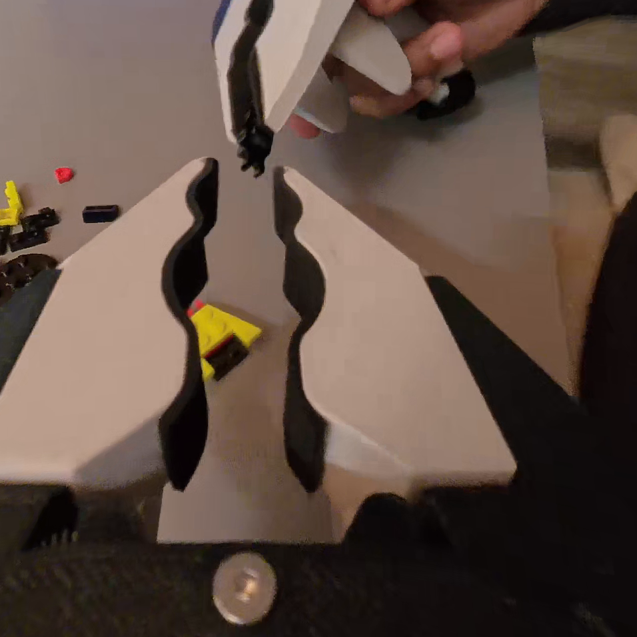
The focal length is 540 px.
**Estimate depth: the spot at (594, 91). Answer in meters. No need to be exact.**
1.46 meters

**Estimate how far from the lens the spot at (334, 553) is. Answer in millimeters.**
58 millimeters

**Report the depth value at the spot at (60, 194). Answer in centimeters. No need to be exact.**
25 centimeters

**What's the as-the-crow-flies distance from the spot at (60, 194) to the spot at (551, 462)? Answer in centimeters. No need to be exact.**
25 centimeters

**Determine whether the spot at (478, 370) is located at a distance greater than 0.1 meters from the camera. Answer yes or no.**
no

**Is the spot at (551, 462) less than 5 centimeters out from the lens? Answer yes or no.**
no

